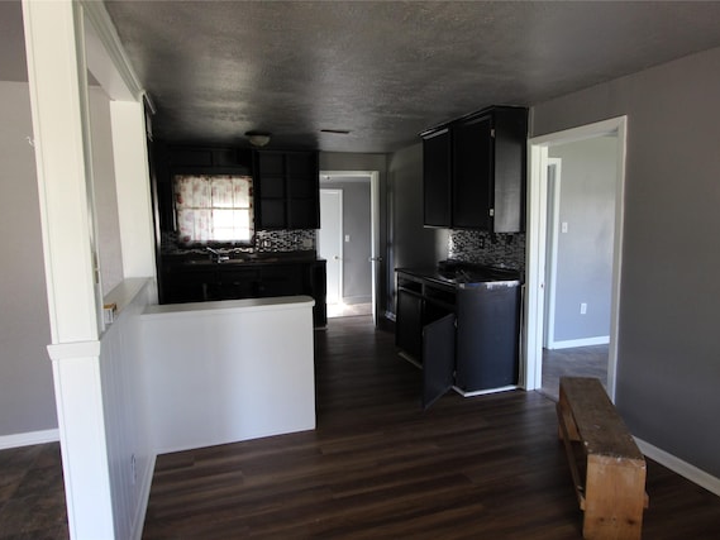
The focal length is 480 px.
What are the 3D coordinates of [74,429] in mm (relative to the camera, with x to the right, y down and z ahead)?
(-947, 529, 1633)

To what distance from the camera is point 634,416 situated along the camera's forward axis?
115 inches

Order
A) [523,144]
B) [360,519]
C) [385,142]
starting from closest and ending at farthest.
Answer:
[360,519]
[523,144]
[385,142]

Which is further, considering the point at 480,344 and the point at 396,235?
the point at 396,235

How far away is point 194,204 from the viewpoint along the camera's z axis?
5.89 m

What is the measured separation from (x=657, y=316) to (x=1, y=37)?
3.64 meters

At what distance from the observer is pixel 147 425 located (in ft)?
9.37

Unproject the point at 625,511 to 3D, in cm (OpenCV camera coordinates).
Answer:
(118, 107, 212)

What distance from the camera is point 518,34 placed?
7.17ft

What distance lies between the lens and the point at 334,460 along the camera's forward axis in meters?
2.89

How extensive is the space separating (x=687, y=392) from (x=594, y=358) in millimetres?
2215

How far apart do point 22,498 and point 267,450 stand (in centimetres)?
129

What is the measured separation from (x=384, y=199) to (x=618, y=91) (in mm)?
3819

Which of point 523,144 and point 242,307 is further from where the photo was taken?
point 523,144

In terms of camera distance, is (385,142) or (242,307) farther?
(385,142)

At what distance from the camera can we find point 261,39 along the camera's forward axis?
225 cm

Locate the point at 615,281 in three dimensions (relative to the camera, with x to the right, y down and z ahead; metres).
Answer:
(1.61, 0.07, 3.01)

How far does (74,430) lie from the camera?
1633 millimetres

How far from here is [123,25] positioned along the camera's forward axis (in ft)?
6.86

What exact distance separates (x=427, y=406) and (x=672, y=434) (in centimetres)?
156

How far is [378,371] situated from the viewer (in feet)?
14.8

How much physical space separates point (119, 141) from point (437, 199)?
272cm

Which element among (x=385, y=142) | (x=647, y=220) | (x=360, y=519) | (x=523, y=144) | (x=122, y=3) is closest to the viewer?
(x=122, y=3)
